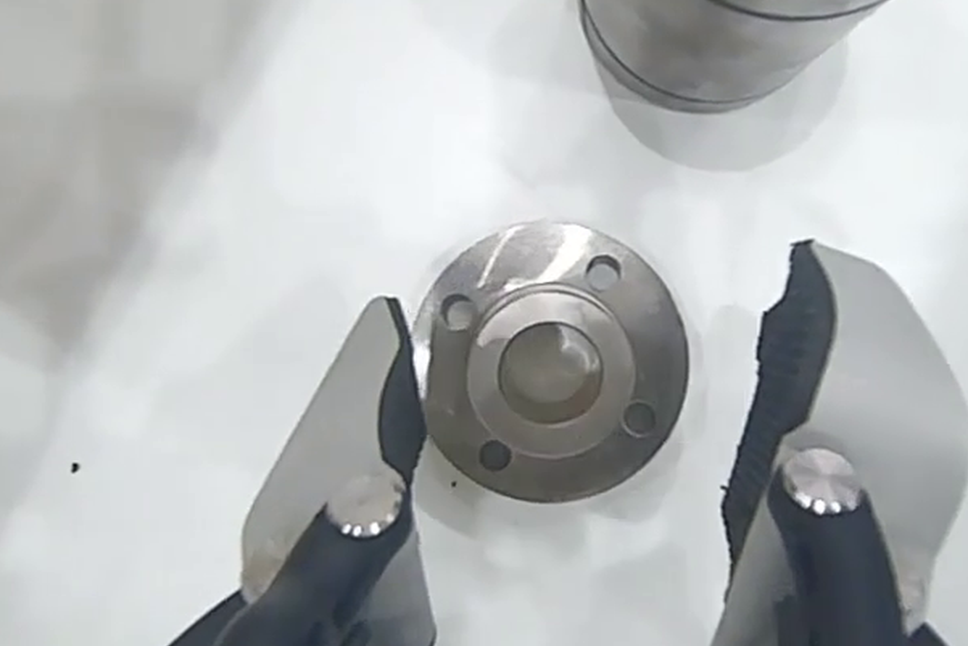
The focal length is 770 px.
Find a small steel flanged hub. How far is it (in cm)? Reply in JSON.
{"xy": [556, 340], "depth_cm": 14.0}
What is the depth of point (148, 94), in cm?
15.6
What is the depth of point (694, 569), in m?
0.162
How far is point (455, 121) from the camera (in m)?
0.157
